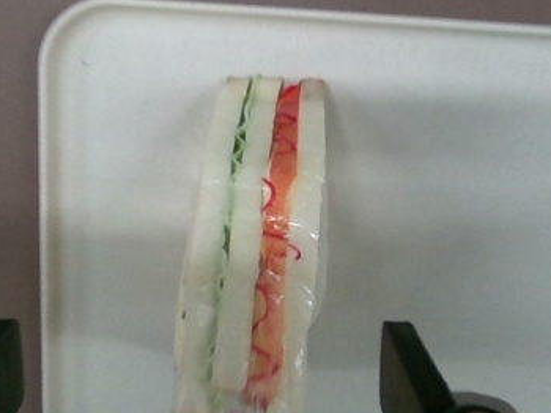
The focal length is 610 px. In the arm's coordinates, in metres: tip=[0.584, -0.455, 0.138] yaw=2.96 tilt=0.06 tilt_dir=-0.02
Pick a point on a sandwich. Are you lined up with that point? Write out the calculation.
Sandwich: pixel (251, 251)
Spot straight below the gripper: (226, 250)
Error right in the picture ≈ 0.008 m
Error up in the picture ≈ -0.001 m
Picture right, in the arm's axes = (cos(yaw), sin(yaw)) = (cos(2.96), sin(2.96)) = (-0.984, 0.181)
Picture up, in the arm's axes = (-sin(yaw), cos(yaw)) = (-0.181, -0.984)
Move = error right · picture right + error up · picture up = 0.008 · (-0.984, 0.181) + (-0.001) · (-0.181, -0.984) = (-0.008, 0.002) m
New position = tip + move = (0.584, -0.455) + (-0.008, 0.002) = (0.576, -0.453) m
Length of the move = √((-0.008)² + 0.002²) = 0.008 m
Lined up (within 0.02 m)? 0.008 < 0.02, so yes
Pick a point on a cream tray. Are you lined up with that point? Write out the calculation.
Cream tray: pixel (529, 219)
Spot straight below the gripper: (226, 250)
Error right in the picture ≈ 0.139 m
Error up in the picture ≈ -0.014 m (measured in the arm's xy plane; from this camera angle, the point appears above the landing spot)
Picture right, in the arm's axes = (cos(yaw), sin(yaw)) = (cos(2.96), sin(2.96)) = (-0.984, 0.181)
Picture up, in the arm's axes = (-sin(yaw), cos(yaw)) = (-0.181, -0.984)
Move = error right · picture right + error up · picture up = 0.139 · (-0.984, 0.181) + (-0.014) · (-0.181, -0.984) = (-0.134, 0.039) m
New position = tip + move = (0.584, -0.455) + (-0.134, 0.039) = (0.450, -0.416) m
Length of the move = √((-0.134)² + 0.039²) = 0.140 m
Lined up (within 0.02 m)? 0.140 ≥ 0.02, so no
